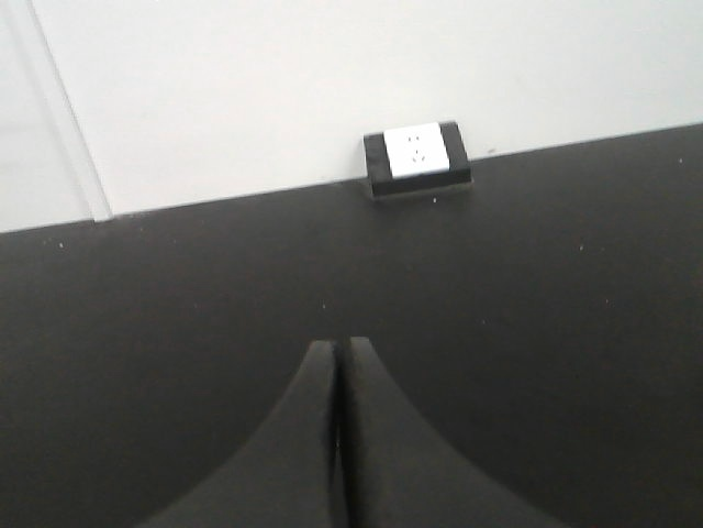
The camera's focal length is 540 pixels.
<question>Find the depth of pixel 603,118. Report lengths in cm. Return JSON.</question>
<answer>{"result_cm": 85.1}</answer>
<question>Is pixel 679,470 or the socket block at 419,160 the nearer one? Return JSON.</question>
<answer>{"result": "pixel 679,470"}</answer>
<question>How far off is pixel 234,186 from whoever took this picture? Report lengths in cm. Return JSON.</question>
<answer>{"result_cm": 87.2}</answer>
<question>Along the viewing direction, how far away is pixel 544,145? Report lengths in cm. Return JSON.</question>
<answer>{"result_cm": 86.7}</answer>
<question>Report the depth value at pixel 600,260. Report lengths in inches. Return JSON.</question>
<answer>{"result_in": 22.6}</answer>
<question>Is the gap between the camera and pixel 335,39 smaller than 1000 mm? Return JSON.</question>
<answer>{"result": true}</answer>
